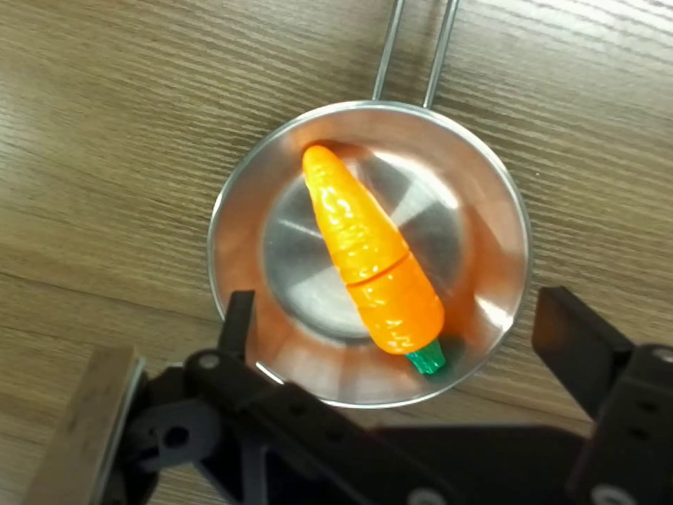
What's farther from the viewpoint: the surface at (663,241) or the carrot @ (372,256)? surface at (663,241)
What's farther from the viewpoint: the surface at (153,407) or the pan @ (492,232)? pan @ (492,232)
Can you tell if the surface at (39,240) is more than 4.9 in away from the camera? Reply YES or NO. YES.
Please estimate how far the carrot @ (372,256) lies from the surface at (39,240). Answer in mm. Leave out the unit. 171
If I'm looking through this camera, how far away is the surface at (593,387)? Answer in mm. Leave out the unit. 136
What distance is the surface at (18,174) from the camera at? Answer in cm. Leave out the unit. 24.5
